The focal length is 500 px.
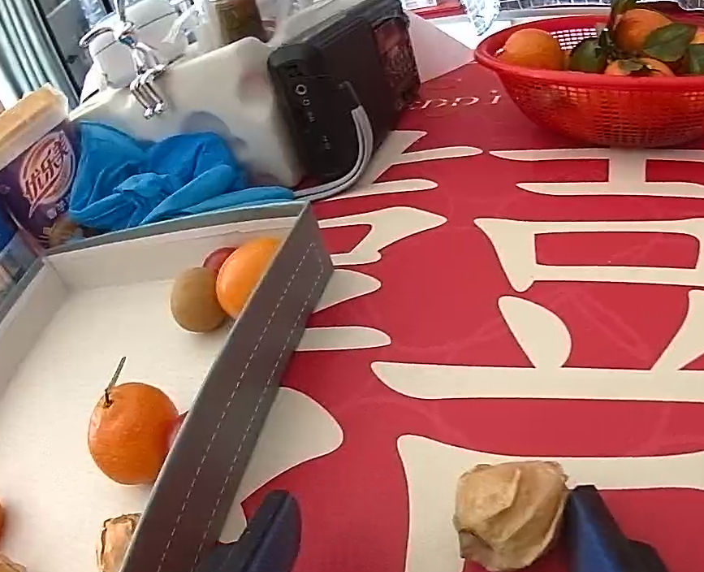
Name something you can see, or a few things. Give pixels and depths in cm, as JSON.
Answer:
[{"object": "red counter", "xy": [685, 271], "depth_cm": 15.9}, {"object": "husked fruit", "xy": [511, 524], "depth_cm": 9.1}]

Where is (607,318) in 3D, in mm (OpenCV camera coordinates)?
(88, 9, 155)

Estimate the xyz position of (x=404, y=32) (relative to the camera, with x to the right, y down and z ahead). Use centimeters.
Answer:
(3.3, -19.7, 34.8)

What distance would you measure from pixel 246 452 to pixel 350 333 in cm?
6.1

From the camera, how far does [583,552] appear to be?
0.277 ft

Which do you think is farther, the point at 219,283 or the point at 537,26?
the point at 537,26

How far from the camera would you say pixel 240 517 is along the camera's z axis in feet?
0.47

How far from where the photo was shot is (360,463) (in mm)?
145

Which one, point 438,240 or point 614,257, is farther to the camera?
point 438,240

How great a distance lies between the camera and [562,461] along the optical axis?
0.12 meters

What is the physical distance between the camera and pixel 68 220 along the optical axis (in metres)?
0.31

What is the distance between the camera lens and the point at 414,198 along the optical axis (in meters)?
0.25

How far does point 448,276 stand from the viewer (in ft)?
0.65

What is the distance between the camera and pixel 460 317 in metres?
0.18

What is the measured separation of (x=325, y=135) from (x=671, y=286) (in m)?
0.19

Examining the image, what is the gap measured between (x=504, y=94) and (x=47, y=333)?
35.3 centimetres

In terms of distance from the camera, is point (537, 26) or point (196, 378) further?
point (537, 26)

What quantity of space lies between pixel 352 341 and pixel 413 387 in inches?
1.39
